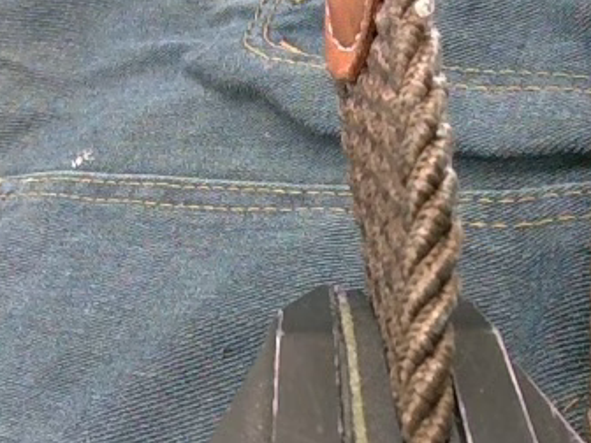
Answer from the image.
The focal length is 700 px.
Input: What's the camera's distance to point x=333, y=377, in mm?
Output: 68
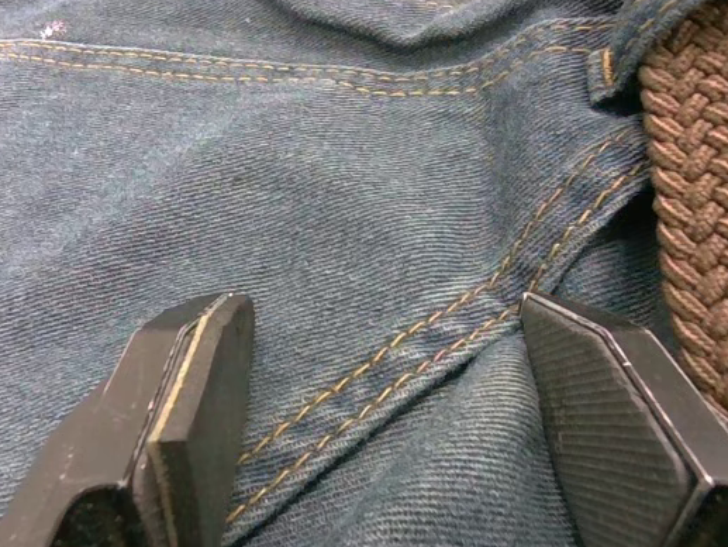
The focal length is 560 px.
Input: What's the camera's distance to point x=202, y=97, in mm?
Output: 136
